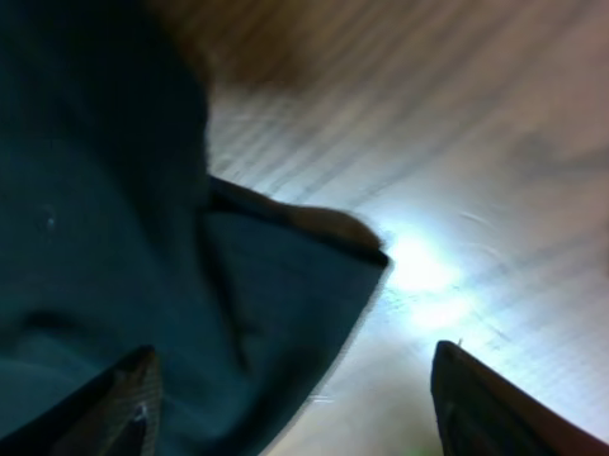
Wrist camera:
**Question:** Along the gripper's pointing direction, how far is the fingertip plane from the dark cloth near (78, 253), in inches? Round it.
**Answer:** 2 inches

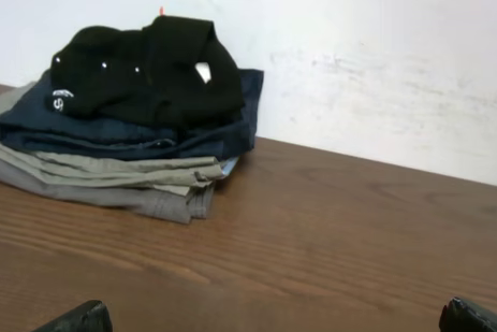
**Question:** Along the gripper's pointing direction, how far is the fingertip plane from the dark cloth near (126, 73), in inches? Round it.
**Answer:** 14 inches

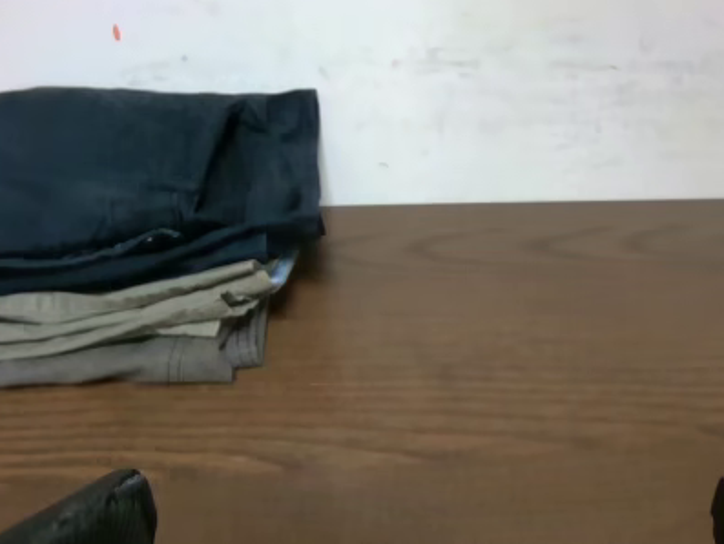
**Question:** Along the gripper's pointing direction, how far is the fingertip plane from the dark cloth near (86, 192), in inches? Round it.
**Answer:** 13 inches

